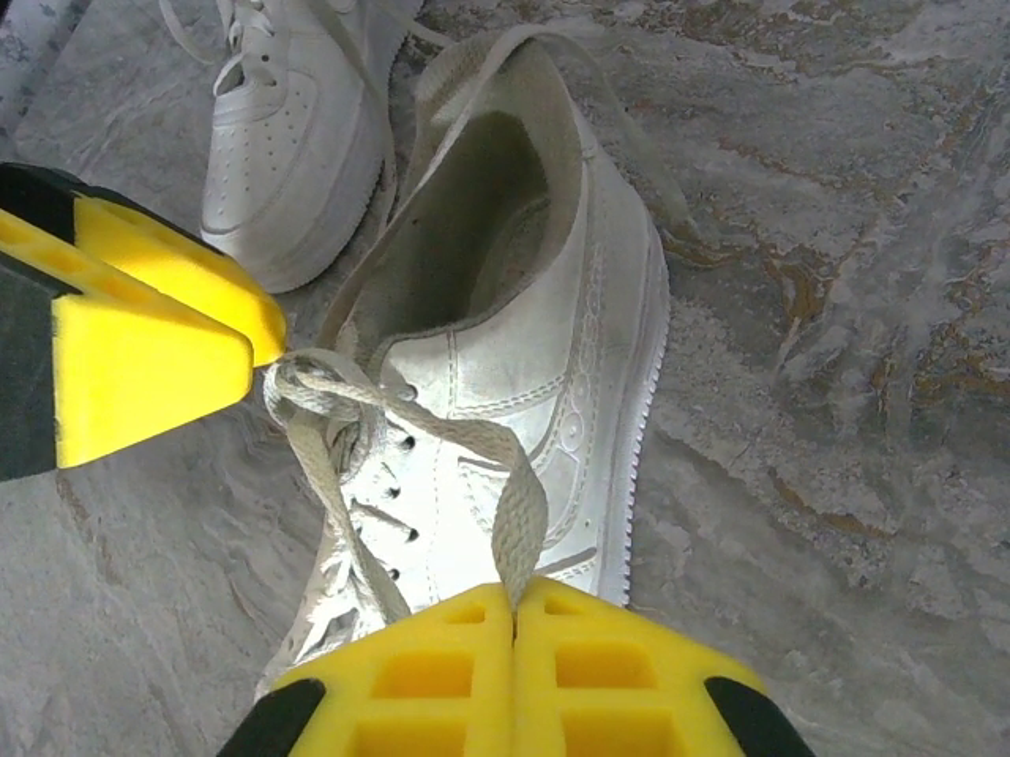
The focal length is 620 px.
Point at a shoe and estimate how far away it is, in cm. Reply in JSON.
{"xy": [300, 133], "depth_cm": 30.3}
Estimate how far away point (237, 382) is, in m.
0.140
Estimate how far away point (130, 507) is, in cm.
33.2
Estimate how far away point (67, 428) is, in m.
0.117
